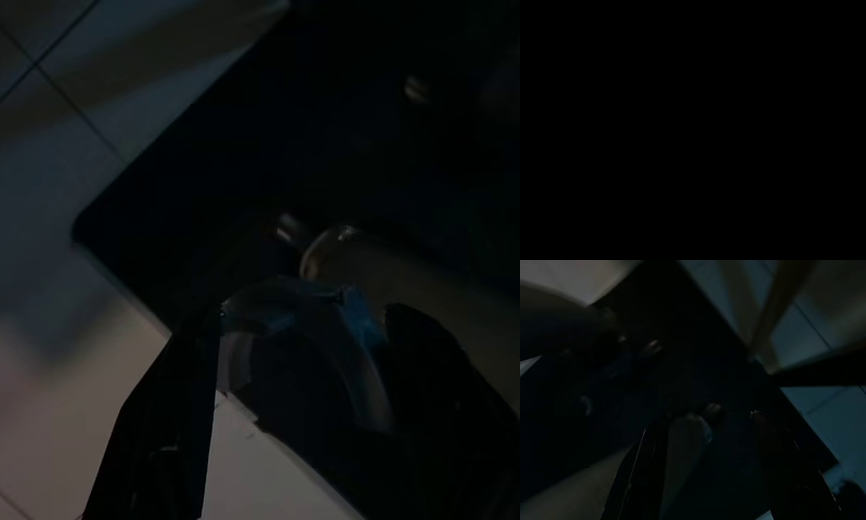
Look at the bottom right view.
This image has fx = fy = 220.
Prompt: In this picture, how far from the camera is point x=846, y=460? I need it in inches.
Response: Close to 23.6in.

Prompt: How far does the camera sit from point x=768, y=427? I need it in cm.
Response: Looks like 9.4cm.

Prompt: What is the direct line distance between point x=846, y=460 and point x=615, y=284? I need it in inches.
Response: That's roughly 36.0in.

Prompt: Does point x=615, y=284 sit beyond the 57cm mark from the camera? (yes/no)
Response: Yes

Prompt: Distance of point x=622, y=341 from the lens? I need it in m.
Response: It's 0.413m away.

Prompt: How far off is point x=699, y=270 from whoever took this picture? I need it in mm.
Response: The camera is 708mm from point x=699, y=270.

